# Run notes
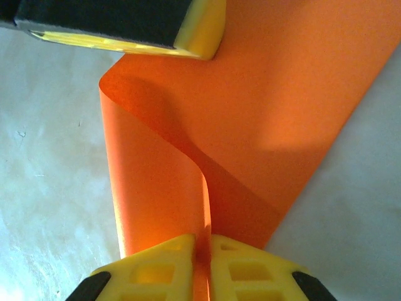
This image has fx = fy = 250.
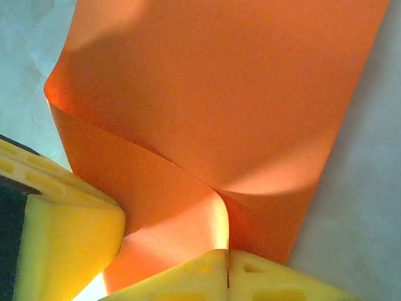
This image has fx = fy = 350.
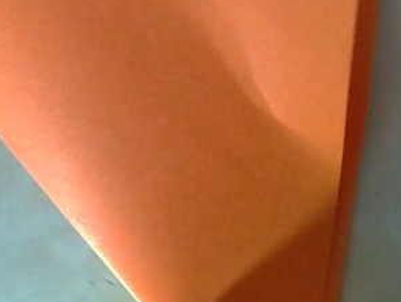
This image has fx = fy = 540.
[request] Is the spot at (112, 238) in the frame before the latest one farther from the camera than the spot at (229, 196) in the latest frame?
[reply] yes
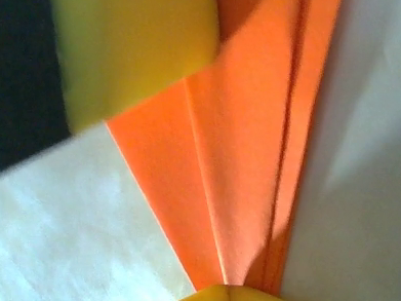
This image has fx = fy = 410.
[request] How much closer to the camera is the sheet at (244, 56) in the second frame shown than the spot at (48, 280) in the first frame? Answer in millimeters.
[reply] 39
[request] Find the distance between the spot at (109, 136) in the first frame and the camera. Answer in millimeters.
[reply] 118
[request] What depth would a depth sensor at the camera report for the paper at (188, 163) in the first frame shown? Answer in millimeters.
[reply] 101
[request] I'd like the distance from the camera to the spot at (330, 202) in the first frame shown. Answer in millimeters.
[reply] 84
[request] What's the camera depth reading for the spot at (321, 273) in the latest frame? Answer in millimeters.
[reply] 78
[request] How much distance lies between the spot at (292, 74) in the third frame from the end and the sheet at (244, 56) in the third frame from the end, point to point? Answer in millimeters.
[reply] 14
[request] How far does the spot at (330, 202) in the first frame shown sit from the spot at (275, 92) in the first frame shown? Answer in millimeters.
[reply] 43
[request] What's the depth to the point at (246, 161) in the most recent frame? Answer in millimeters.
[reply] 80
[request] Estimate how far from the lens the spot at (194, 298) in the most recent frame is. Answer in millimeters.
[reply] 83
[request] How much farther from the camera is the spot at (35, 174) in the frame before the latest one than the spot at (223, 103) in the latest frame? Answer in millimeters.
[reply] 23
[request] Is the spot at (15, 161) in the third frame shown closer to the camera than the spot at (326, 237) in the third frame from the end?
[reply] no
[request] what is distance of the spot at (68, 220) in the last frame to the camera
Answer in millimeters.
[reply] 134
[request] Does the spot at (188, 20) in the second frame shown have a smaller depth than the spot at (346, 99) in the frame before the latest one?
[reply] no
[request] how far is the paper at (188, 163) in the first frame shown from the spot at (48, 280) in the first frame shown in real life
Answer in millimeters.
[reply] 103
